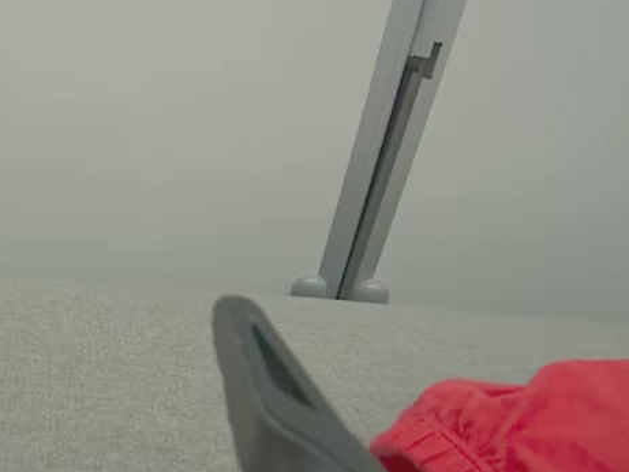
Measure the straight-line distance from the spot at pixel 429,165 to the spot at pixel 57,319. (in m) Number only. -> 0.493
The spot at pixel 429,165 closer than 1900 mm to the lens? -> yes
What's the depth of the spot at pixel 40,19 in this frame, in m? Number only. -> 0.600
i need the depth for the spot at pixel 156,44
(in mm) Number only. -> 641
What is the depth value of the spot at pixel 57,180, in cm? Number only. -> 66.8
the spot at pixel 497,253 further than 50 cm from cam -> yes
